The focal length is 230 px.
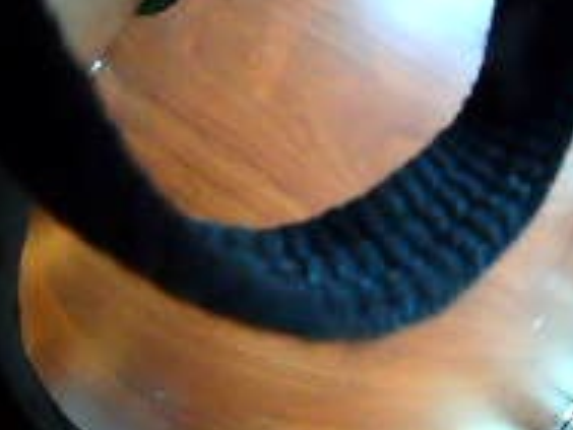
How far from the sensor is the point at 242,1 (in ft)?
0.21

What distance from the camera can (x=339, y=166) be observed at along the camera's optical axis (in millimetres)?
73

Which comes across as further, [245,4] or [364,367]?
[364,367]

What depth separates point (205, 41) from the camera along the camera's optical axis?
0.219 feet

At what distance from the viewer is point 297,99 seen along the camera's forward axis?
69 mm

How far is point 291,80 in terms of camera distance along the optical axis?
2.69 inches

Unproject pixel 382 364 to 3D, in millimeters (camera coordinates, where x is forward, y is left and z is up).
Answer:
(87, -36, -68)

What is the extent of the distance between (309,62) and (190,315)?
3.95 inches

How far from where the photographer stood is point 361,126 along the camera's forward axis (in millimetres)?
72

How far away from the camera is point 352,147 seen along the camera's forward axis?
7.2 centimetres

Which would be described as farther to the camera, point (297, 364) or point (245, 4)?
point (297, 364)

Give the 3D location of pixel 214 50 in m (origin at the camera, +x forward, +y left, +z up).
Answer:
(0.067, 0.028, 0.053)

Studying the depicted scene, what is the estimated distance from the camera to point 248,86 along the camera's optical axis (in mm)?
69

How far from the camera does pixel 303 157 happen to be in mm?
73

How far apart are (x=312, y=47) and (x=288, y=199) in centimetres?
5.4

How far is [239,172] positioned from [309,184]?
0.074 feet

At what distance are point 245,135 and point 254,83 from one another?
17mm

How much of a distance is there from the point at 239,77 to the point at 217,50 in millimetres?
14

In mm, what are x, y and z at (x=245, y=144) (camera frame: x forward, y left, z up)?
(72, 14, 21)
